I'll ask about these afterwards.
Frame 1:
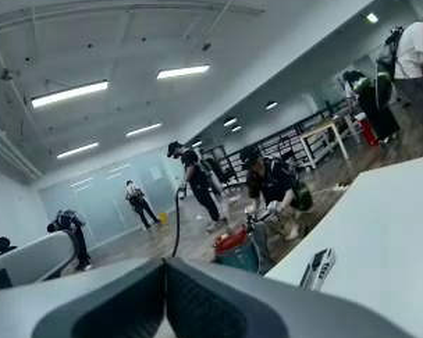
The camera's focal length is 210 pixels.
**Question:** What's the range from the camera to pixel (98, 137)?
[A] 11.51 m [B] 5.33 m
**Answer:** [B]

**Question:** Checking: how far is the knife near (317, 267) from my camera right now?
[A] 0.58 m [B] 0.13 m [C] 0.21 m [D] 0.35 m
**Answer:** [D]

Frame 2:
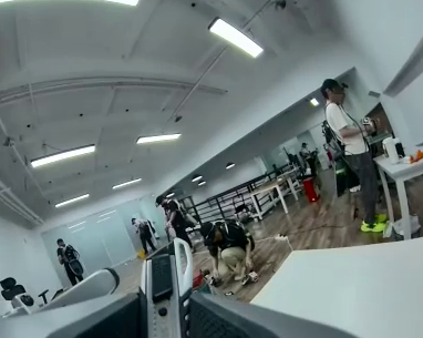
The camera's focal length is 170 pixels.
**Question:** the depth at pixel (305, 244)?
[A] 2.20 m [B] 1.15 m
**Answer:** [A]

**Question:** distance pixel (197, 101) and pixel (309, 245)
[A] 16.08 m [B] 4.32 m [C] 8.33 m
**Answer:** [B]

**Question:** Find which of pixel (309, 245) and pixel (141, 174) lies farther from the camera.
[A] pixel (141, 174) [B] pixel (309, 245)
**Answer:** [A]

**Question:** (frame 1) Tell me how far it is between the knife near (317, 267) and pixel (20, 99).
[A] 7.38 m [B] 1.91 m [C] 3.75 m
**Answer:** [C]

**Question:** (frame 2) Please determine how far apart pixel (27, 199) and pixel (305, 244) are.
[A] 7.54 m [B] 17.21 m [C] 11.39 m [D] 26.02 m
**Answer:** [A]

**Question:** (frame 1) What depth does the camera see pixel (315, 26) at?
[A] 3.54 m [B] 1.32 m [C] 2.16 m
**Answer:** [A]

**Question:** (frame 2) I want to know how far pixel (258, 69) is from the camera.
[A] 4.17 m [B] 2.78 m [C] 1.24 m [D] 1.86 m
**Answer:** [A]

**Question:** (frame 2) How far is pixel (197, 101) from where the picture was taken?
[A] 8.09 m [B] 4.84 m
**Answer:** [B]

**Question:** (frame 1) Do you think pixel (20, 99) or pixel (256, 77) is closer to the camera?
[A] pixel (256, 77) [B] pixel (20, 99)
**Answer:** [B]

